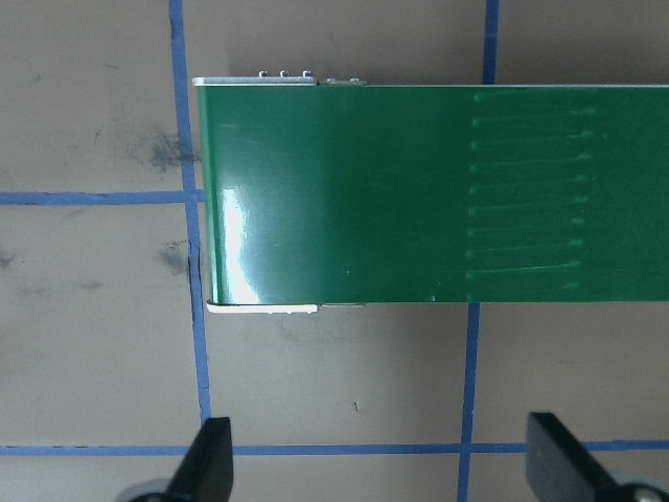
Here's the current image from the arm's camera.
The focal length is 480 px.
Tell me which of point <146, 258> and point <533, 183> is more distant from the lens.

Point <146, 258>

depth from camera for point <372, 347>

43.2 centimeters

Estimate the camera's range to point <229, 124>.

32.5 centimeters

What is the distance between the camera and point <621, 206>?

34.2 centimeters

